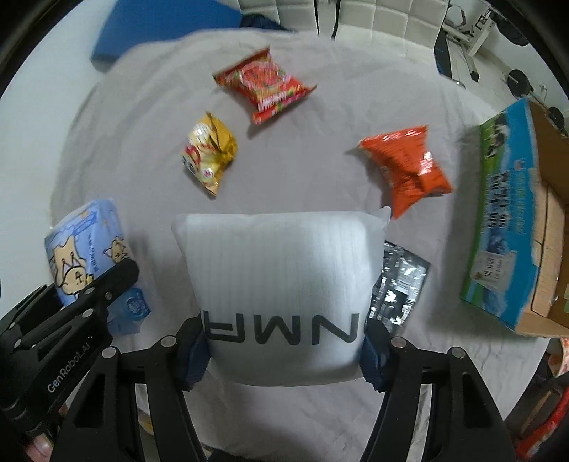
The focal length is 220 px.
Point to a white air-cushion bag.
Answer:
(280, 277)

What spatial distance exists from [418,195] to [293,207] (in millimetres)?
166

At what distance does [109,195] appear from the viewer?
0.320 m

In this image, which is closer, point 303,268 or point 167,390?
point 167,390

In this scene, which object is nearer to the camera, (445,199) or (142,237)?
(445,199)

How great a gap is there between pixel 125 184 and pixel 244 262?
37.1 cm

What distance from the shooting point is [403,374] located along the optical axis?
2.24 inches

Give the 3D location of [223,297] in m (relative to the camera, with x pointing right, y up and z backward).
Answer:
(-0.024, -0.023, -0.087)

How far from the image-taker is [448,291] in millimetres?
247

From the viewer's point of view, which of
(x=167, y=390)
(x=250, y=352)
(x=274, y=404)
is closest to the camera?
(x=167, y=390)

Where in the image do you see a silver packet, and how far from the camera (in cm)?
(398, 284), 25.8 cm

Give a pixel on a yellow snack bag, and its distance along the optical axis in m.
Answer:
[208,156], 0.256 m

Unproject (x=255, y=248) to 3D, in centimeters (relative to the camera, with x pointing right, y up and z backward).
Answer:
(-1.1, -0.2, -8.9)

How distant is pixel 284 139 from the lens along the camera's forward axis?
0.277 metres

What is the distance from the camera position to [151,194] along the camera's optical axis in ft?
1.009

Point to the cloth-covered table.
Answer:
[320, 408]

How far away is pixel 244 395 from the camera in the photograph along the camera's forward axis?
0.295m

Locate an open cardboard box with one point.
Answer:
(512,213)

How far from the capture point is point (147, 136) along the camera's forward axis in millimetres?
307

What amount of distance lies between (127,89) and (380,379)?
0.607 meters

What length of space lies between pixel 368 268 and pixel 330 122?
0.836 feet

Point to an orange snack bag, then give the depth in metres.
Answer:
[405, 164], 0.228 metres

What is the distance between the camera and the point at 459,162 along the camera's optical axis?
9.37 inches
